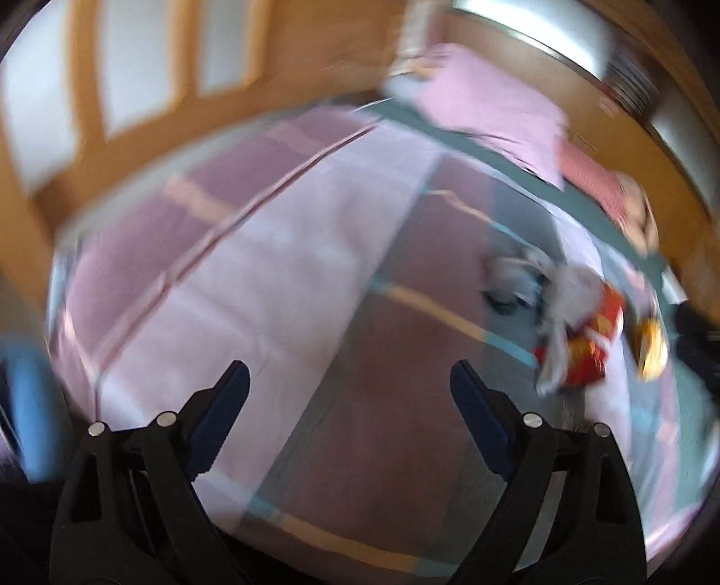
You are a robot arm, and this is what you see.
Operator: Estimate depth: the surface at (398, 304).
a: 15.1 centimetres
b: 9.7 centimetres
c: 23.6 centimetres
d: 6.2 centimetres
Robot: c
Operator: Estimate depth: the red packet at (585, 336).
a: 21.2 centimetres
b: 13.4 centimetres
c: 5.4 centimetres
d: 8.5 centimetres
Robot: a
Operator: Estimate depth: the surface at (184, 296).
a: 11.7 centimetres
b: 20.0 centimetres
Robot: b
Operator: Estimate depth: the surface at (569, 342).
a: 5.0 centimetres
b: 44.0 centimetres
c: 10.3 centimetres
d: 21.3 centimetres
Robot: d
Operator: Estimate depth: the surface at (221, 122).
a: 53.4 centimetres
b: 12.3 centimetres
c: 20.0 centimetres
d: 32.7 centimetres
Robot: d
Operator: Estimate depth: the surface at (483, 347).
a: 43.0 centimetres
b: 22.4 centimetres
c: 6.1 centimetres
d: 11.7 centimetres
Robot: b
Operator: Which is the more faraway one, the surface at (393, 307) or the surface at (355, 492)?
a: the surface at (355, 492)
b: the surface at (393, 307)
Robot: b
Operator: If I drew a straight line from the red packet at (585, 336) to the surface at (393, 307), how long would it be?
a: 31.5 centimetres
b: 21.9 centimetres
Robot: b
